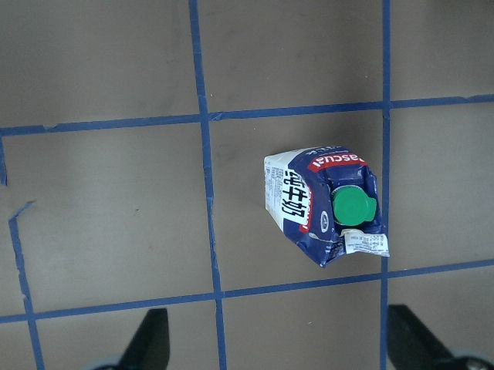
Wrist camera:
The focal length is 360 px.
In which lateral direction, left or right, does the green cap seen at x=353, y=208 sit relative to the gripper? right
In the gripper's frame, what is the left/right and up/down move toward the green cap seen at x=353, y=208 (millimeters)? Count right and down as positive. 71, -25
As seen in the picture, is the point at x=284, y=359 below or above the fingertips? below
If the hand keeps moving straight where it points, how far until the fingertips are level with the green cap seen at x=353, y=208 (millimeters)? 128
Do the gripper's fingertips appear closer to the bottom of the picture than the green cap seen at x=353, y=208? yes
